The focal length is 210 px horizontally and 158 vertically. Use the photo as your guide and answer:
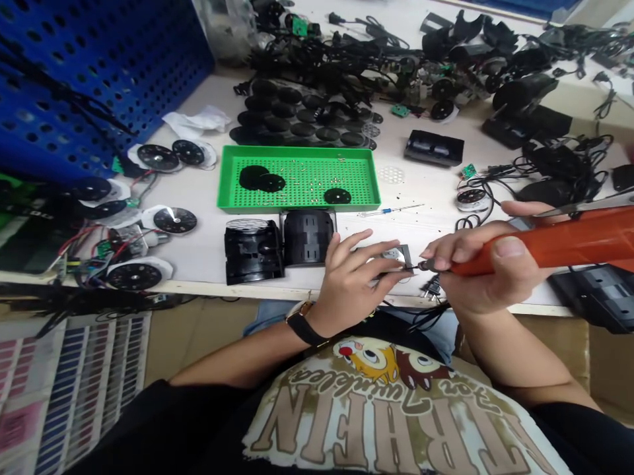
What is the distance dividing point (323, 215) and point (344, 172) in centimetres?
12.3

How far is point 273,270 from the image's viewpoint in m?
0.298

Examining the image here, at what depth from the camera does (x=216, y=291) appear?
0.332 m

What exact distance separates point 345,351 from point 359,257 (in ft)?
0.459

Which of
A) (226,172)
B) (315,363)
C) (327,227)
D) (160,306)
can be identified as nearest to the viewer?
(315,363)

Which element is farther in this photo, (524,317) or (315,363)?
(524,317)

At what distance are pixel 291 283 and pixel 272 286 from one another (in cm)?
2.8

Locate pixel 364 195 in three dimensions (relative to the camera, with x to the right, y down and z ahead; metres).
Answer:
(0.083, -0.098, 0.367)

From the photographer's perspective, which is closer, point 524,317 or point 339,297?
point 339,297

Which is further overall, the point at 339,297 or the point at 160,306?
the point at 160,306

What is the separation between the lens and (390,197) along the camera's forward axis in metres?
0.373

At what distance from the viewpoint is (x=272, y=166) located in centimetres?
40.1

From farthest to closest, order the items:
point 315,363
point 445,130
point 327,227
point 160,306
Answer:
point 160,306 > point 445,130 > point 327,227 > point 315,363

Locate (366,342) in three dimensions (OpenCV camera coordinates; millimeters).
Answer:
(60, 169, 251)

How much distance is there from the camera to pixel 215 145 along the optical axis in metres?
0.426

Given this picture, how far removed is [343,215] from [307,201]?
67mm

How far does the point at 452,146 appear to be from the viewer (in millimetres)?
390

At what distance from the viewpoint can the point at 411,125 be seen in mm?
433

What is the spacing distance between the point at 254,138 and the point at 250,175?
11.3 centimetres

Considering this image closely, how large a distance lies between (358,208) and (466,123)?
1.299ft

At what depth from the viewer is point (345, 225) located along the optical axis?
14.07 inches

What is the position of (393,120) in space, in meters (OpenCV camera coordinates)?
(0.166, -0.336, 0.440)

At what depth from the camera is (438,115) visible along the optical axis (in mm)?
420
